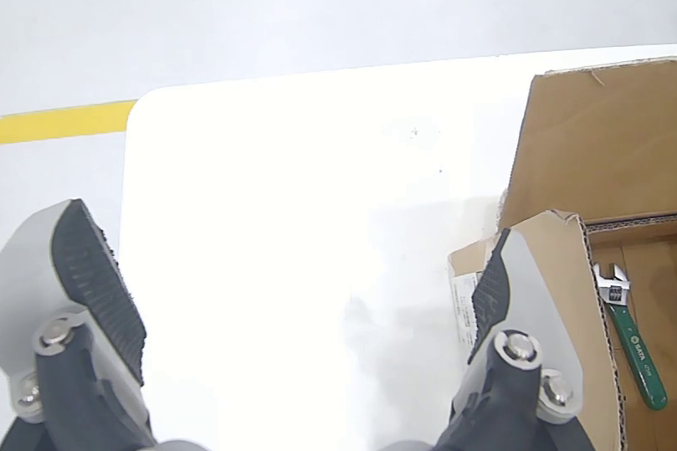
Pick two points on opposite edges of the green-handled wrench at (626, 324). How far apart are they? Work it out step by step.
Physical span ≈ 13.5 cm
Opposite edges: (611, 278), (654, 409)
Span in pixels = √((654 - 611)² + (409 - 278)²) = 138 px
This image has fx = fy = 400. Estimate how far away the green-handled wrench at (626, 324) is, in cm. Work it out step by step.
Depth = focal length · physical span / span in pixels = 400 · 13.5 / 138 = 39.1 cm
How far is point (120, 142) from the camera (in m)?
1.24
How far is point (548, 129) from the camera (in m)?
0.23
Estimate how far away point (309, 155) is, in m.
0.48
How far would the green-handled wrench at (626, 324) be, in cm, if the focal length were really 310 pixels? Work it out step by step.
Depth = focal length · physical span / span in pixels = 310 · 13.5 / 138 = 30.3 cm
